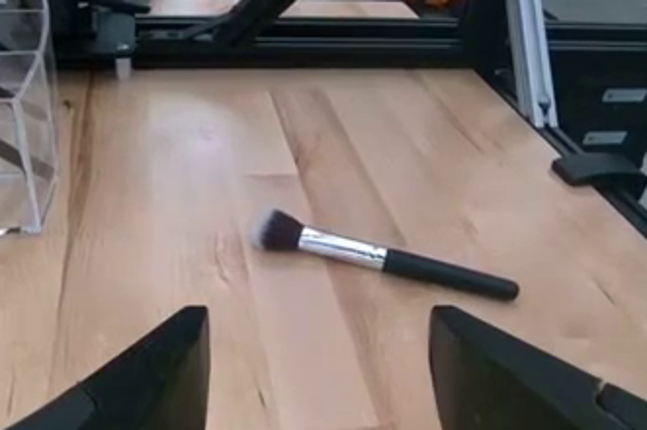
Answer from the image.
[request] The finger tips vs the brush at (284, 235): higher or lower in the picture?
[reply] lower
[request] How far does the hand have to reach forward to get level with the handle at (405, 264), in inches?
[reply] 8.1 inches
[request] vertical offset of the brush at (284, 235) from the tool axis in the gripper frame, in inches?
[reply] down by 2.5 inches
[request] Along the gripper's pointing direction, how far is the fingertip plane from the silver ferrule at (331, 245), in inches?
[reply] 8.6 inches
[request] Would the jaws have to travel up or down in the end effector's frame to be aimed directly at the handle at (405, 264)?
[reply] down
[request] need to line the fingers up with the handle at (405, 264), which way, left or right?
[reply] right
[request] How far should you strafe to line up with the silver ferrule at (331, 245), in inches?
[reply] right by 1.0 inches
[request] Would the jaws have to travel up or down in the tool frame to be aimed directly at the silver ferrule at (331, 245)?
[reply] down
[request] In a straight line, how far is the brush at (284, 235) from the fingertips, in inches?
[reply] 9.1 inches
